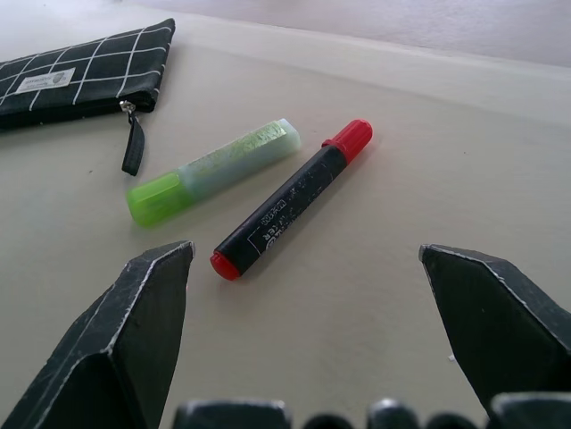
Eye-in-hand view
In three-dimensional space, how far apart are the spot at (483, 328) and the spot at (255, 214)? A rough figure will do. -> Approximately 13 centimeters.
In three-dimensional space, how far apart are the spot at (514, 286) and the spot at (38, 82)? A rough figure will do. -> Approximately 38 centimeters.
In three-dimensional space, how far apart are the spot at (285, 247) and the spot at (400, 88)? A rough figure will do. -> Approximately 14 centimeters.
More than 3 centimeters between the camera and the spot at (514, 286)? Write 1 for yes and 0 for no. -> 1
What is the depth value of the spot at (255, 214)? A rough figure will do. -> It's 18 centimeters away.
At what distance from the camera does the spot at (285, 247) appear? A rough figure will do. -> Around 19 centimeters.
